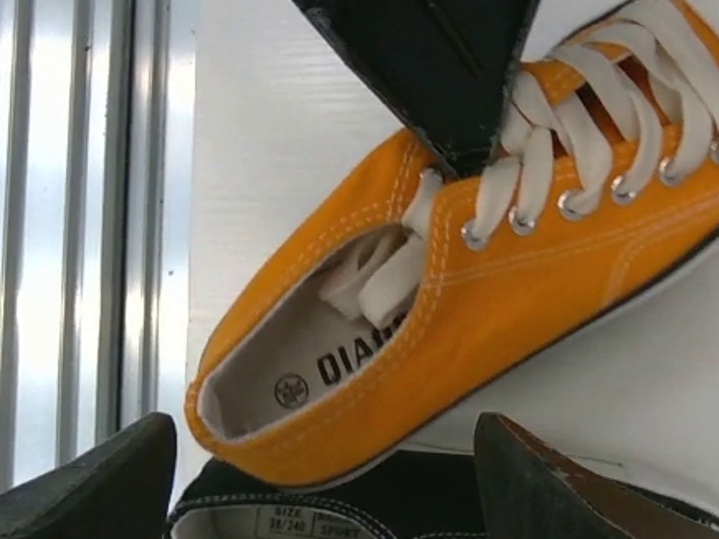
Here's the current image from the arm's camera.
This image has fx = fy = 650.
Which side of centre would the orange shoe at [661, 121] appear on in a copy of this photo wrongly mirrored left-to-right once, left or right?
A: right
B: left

B

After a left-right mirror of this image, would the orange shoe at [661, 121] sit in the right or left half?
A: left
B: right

A

